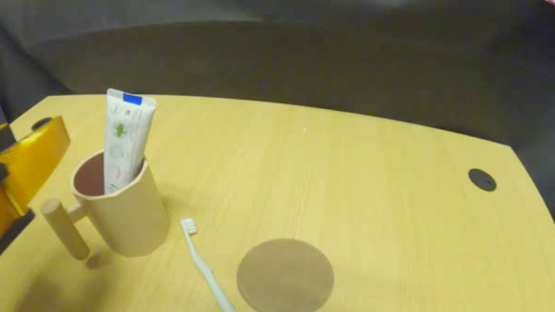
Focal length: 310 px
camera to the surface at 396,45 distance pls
Approx. 416 millimeters
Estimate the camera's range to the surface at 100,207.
Approx. 212 millimeters
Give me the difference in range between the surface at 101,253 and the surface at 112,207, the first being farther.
Approx. 47 millimeters
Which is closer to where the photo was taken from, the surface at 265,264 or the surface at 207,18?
The surface at 265,264
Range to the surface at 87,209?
Approx. 216 millimeters
